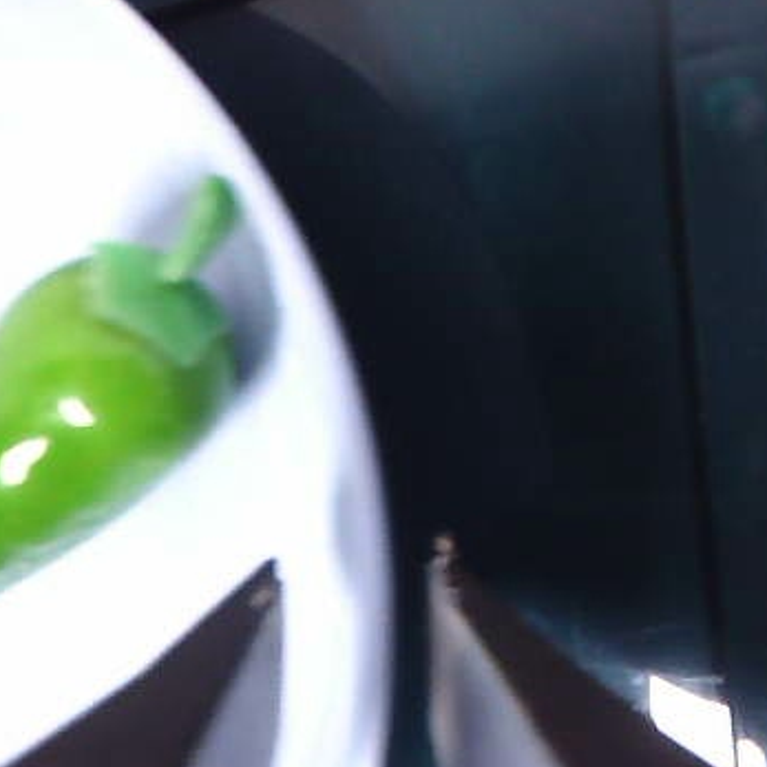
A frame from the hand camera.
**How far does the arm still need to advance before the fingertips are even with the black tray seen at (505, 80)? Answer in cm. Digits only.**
3.0

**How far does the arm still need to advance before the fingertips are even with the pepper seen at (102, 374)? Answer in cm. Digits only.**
1.3

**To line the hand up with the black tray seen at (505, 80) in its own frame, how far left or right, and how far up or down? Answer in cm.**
1.8 right, 6.3 up

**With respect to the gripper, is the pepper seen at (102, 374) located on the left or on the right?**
left

